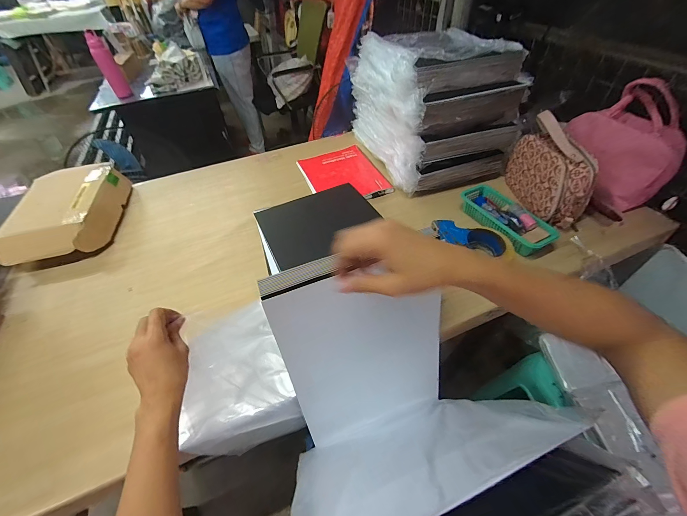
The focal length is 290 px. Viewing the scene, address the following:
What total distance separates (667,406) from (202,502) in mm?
1428

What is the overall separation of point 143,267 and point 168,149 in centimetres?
198.4

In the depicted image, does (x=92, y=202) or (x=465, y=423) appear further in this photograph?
(x=92, y=202)

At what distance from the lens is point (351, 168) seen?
3.093 feet

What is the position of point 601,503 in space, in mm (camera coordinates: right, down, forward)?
(196, 186, 222)

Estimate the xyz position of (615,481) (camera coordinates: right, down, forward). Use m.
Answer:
(0.215, 0.176, 0.231)

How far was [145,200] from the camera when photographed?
93.0 cm

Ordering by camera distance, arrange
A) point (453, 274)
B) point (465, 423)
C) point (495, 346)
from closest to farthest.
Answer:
point (453, 274)
point (465, 423)
point (495, 346)

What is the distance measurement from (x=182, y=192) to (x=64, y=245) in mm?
322

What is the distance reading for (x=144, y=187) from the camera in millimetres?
971

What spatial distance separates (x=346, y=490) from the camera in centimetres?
33.9

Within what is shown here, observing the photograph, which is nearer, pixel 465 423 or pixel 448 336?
pixel 465 423

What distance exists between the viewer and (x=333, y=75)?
157.9 centimetres

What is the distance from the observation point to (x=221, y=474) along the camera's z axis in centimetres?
115.6

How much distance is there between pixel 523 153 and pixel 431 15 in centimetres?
82.5

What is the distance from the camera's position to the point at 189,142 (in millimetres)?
2312

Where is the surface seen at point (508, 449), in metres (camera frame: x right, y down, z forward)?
(0.153, 0.178, 0.271)

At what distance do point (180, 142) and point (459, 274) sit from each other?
2.622 m

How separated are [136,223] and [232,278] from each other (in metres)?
0.399

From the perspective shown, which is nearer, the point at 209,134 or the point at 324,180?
the point at 324,180

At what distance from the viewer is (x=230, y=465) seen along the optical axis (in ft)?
3.855

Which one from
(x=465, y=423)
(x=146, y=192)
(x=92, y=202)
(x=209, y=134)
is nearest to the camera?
(x=465, y=423)

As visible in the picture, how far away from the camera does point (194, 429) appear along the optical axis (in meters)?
0.454
